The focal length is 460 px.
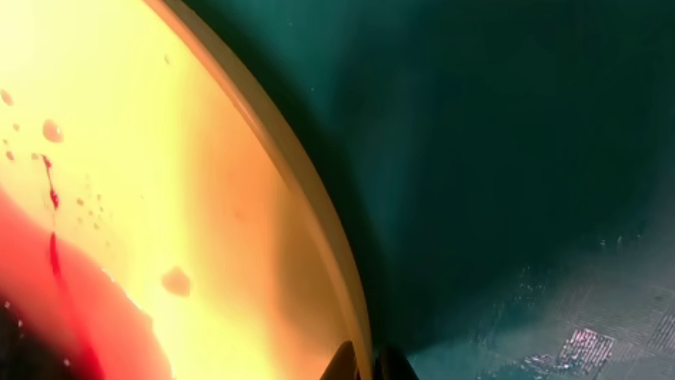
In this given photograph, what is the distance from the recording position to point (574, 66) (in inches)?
2.66

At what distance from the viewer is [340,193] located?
0.293 feet

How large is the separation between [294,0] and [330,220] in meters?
0.040

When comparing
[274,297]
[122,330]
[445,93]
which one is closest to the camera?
[445,93]

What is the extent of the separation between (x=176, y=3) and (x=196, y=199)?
1.46 inches

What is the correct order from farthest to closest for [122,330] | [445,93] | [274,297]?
[122,330] → [274,297] → [445,93]

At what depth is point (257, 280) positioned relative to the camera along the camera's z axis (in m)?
0.099

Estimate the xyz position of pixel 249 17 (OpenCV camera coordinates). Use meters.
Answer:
(-0.015, -0.030, 0.084)

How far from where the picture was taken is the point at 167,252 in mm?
105

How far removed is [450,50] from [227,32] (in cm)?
4.0

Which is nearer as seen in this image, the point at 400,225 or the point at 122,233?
the point at 400,225

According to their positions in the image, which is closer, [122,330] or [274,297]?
[274,297]

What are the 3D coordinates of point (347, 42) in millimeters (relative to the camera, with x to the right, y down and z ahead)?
(2, -25, 79)

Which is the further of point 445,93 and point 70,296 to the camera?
point 70,296

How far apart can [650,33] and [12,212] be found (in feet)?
0.459

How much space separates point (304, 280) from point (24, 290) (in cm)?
8.6

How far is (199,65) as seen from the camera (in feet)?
0.280

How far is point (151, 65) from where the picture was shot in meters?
0.089

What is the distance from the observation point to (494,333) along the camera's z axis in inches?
3.48

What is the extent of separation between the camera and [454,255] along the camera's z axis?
8.6 centimetres

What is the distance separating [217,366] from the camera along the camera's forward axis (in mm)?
111

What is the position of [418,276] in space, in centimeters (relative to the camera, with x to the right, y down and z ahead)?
(1.6, 1.7, 9.0)

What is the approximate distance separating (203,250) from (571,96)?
0.253 feet
